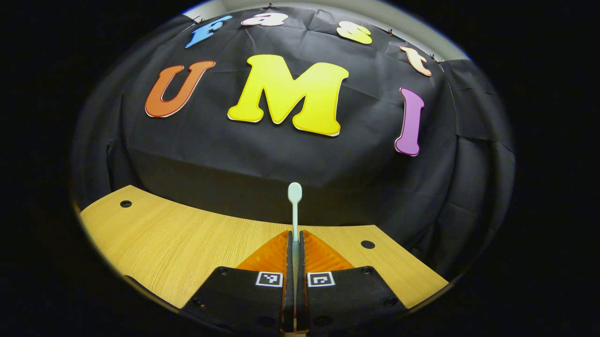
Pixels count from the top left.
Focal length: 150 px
Between the spot at pixel (253, 117) and the spot at pixel (385, 153), which is further from where the shot was taken?
Answer:
spot at pixel (385, 153)
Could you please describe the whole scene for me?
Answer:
A gripper with orange and black fingers holds a thin, pale stick-like object over a light wooden surface. Behind it, a black cloth is decorated with colourful cut-out characters. The view is seen through a wide fisheye lens with dark edges.
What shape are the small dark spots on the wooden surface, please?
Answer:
The small dark spots look round.
What distance is the spot at pixel (401, 234) from the camera at in cm? Just the number.
Answer:
58.5
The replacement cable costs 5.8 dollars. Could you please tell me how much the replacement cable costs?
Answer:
The replacement cable costs 5.8 dollars.
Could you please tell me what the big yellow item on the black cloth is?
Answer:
A letter M
Of the tabletop near (187, 243) and the spot at pixel (363, 79), which one is farther from the camera?
Answer:
spot at pixel (363, 79)
Guess how far the spot at pixel (298, 132) is from the lens. Report lengths in cm. Just the number.
Answer:
43.9
